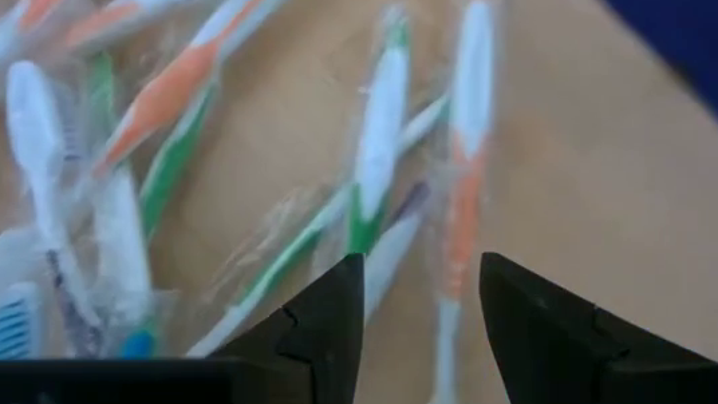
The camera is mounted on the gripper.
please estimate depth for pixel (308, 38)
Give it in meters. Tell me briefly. Roughly 0.171 m.
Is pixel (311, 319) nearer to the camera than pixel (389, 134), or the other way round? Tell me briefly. Pixel (311, 319), I think.
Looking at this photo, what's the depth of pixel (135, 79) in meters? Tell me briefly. Somewhere near 0.157 m.
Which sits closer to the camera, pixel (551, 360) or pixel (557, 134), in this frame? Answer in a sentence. It looks like pixel (551, 360) is nearer.
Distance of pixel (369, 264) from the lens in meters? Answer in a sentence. It's 0.145 m away.
